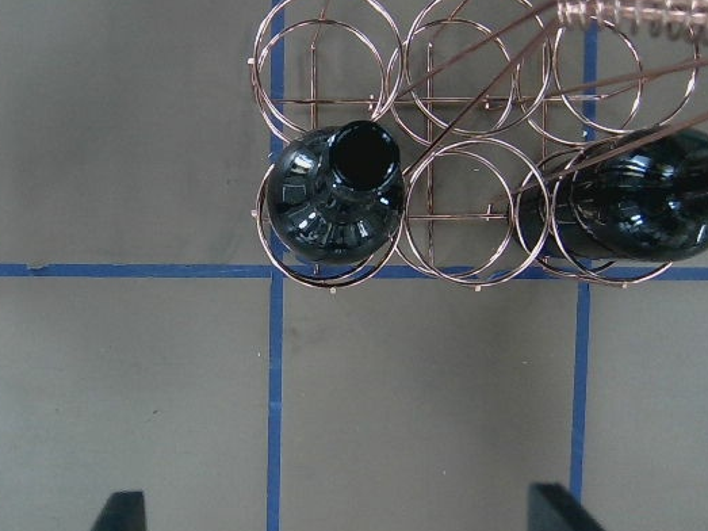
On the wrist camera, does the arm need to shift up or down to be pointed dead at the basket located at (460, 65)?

Up

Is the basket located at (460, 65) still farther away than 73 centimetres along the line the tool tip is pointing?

No

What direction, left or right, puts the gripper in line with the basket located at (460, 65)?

Right

